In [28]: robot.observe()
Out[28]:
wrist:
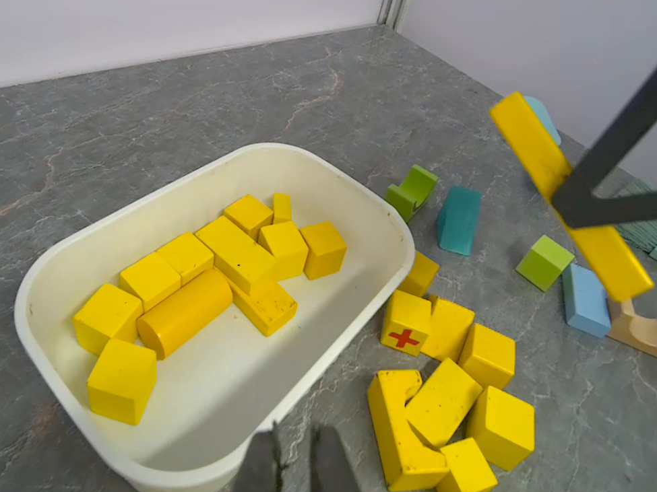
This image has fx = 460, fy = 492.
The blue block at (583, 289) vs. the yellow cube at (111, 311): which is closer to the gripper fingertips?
The yellow cube
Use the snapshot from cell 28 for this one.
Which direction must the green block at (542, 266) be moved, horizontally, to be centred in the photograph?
Left
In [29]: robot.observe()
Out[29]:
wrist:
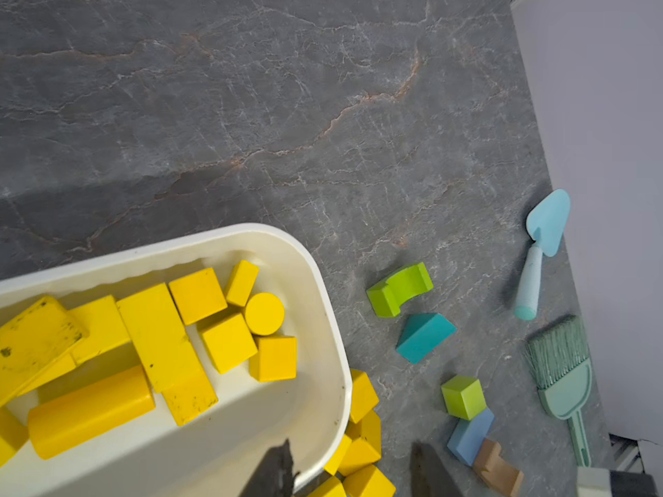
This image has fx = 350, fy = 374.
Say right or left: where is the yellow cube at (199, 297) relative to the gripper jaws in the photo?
Left
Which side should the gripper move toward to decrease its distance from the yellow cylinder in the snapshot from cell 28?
Left
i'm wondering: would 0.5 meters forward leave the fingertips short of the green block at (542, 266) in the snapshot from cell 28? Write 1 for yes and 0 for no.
0
